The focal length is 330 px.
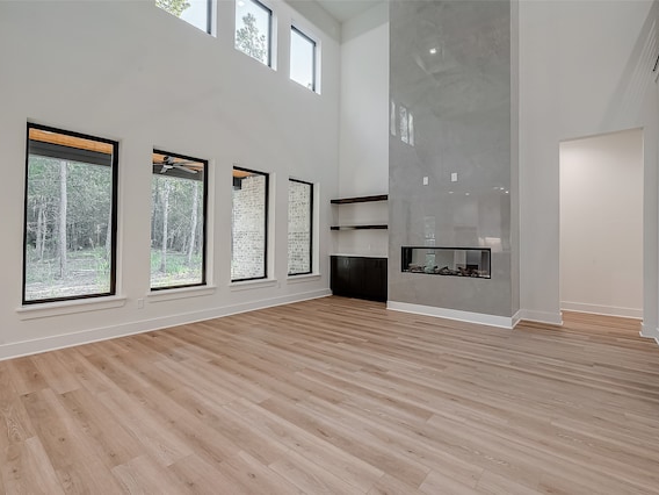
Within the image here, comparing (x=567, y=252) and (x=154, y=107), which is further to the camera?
(x=567, y=252)

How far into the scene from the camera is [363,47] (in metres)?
7.03

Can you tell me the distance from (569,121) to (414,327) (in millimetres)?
3579

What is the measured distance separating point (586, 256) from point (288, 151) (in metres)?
5.32

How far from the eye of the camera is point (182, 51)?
14.9 feet

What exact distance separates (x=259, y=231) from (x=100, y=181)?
2.47 m

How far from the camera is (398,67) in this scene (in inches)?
221

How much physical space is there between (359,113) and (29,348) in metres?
6.43

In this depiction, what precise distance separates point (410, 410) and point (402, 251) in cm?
354

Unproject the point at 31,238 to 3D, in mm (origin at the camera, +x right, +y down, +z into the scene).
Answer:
(-3084, -89, 3409)

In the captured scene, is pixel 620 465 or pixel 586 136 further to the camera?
pixel 586 136

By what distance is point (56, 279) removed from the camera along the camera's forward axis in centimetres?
357

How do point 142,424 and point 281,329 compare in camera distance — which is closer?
point 142,424

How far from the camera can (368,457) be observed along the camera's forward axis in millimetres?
1732

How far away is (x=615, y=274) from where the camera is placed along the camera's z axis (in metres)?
5.28

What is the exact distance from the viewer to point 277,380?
2690 mm

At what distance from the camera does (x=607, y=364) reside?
10.5ft

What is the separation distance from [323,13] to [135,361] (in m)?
7.30

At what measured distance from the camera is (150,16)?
4198mm

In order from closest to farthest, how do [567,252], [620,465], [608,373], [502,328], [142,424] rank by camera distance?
[620,465]
[142,424]
[608,373]
[502,328]
[567,252]

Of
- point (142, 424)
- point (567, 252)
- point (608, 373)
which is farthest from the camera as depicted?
point (567, 252)

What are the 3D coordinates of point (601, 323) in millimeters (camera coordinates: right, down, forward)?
(3825, 1071, 4781)

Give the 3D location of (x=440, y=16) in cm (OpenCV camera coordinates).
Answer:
(170, -354, 518)
